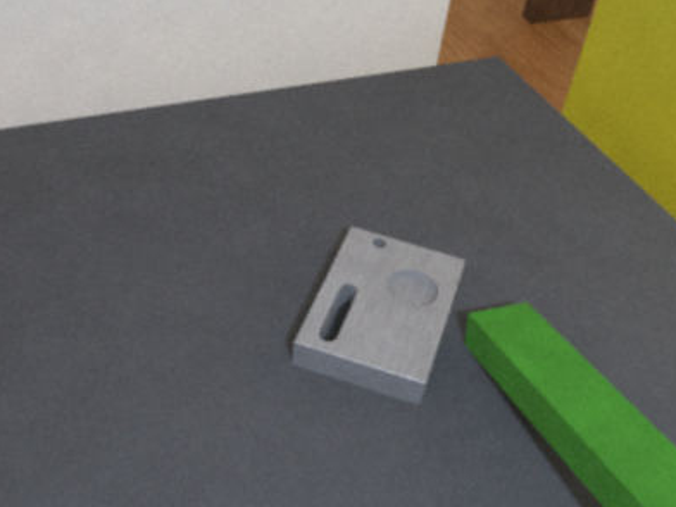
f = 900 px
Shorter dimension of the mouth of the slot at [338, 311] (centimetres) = 1.5
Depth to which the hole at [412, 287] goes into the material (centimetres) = 0.7
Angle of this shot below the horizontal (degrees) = 42
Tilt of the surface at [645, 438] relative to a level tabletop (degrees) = 14
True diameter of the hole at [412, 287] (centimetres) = 4.5
